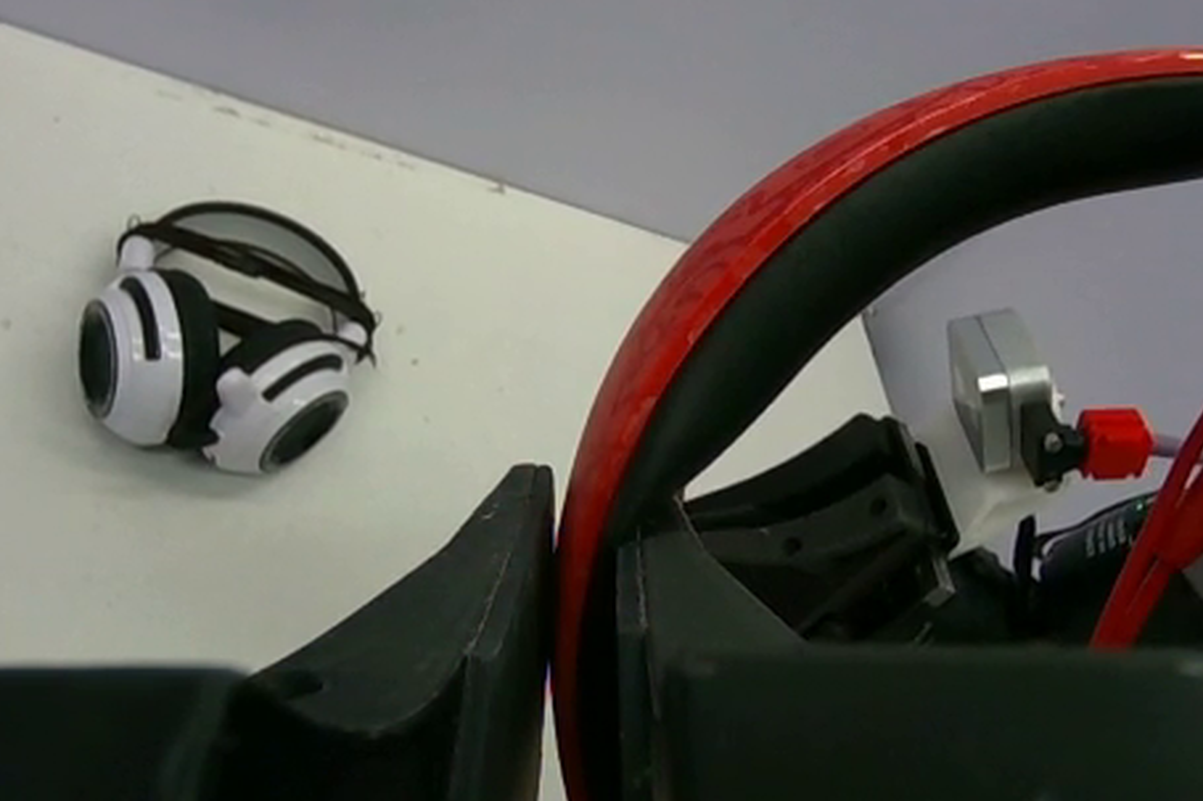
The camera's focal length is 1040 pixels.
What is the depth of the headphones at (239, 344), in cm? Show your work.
Actual size ≈ 14.2 cm
Opposite edges: (109, 283), (348, 396)
Size in pixels = √((348 - 109)² + (396 - 283)²) = 264 px
Depth = focal length · actual size / size in pixels = 1040 · 14.2 / 264 = 55.9 cm
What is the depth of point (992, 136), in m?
0.114
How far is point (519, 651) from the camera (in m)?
0.099
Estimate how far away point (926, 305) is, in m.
1.128
